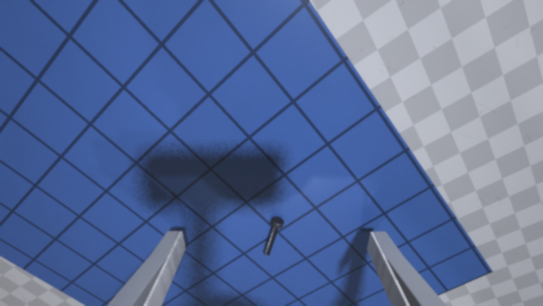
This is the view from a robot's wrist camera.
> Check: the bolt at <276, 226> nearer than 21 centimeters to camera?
Yep.
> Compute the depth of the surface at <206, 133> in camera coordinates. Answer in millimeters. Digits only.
130
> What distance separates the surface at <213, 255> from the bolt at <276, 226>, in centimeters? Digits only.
5.4
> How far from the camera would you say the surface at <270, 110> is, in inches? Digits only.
4.9
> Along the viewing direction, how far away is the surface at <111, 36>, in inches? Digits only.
4.4
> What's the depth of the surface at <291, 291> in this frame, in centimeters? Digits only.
18.0
